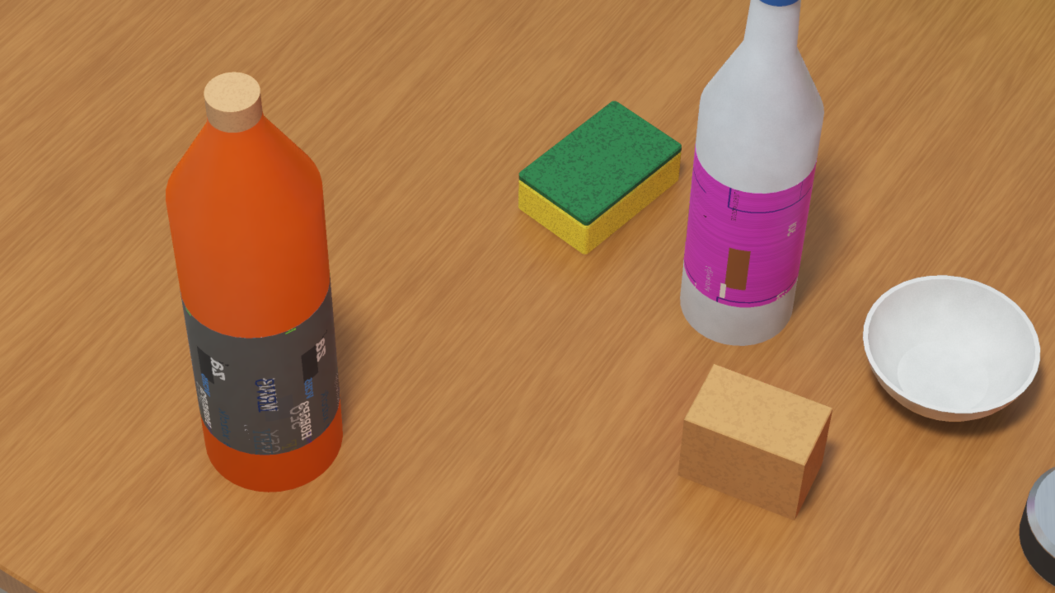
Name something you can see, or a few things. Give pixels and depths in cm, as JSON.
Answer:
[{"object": "bowl", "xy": [950, 347], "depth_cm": 150.8}, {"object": "box", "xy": [754, 441], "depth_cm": 138.7}]

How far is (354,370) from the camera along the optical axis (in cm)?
149.5

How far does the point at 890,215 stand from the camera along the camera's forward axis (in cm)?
158.9

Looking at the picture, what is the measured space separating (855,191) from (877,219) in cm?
2.9

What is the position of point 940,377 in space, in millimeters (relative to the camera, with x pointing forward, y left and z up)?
(1493, -270, -53)

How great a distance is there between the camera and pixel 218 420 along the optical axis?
139.0 centimetres

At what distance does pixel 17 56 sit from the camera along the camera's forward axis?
5.505 ft

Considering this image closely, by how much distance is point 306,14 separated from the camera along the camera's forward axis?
5.612ft

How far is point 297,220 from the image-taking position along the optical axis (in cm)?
126.1

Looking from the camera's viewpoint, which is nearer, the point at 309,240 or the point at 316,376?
the point at 309,240

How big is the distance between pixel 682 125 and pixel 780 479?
341 mm

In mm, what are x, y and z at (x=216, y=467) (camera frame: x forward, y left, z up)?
(1440, 196, -108)

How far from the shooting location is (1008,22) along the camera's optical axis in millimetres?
1715

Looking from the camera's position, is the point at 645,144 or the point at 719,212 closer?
the point at 719,212

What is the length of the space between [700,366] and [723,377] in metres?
0.08

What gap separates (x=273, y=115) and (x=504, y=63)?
0.17 m

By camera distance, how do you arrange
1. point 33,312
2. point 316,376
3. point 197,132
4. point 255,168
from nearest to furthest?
point 255,168 → point 316,376 → point 33,312 → point 197,132

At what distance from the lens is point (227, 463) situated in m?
1.42
